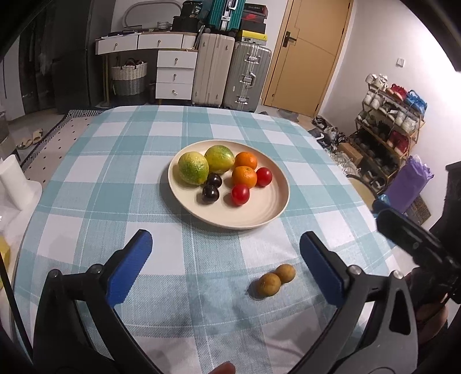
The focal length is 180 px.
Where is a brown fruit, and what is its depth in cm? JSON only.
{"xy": [285, 272], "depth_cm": 18.0}
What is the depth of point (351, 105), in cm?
164.2
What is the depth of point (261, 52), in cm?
122.0
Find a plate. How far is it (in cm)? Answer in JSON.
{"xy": [266, 204], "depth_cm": 27.9}
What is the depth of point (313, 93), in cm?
199.1
